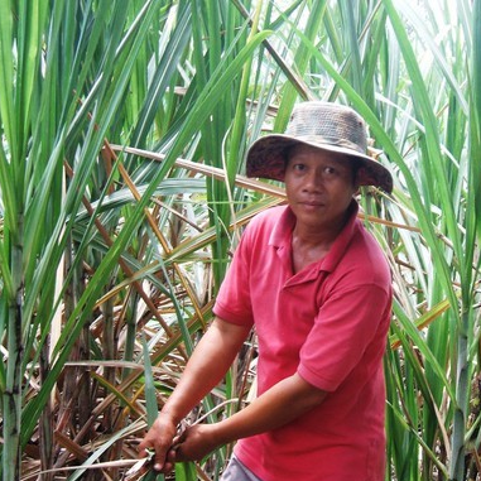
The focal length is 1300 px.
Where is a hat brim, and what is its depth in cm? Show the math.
Position in the image: (277, 160)
Endpoints: (248, 152), (389, 172)
Apparent size = sqrt((389 - 248)^2 + (172 - 152)^2) = 142 px
Actual size ≈ 33.2 cm
Depth = focal length * actual size / apparent size = 1300 * 33.2 / 142 = 303.9 cm
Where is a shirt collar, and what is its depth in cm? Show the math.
Position in the image: (337, 244)
Endpoints: (272, 234), (352, 236)
Apparent size = sqrt((352 - 272)^2 + (236 - 234)^2) = 80 px
Actual size ≈ 18.4 cm
Depth = focal length * actual size / apparent size = 1300 * 18.4 / 80 = 299.0 cm
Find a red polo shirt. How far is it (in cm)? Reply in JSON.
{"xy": [316, 350], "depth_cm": 283.7}
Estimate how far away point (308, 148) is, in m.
2.887
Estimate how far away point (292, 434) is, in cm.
299.2
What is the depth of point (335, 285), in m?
2.880
